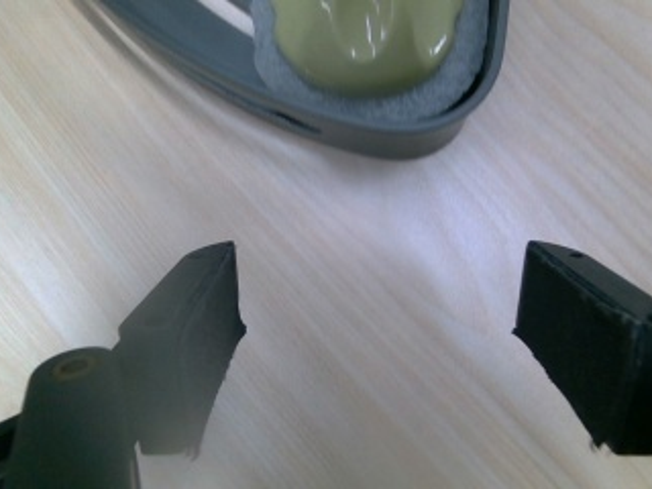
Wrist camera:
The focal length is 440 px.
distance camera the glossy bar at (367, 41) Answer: 13.2 cm
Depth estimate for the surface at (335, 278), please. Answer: 17.3 cm
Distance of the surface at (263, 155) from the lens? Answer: 17.5 cm
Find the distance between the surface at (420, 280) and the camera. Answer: 17.0 cm
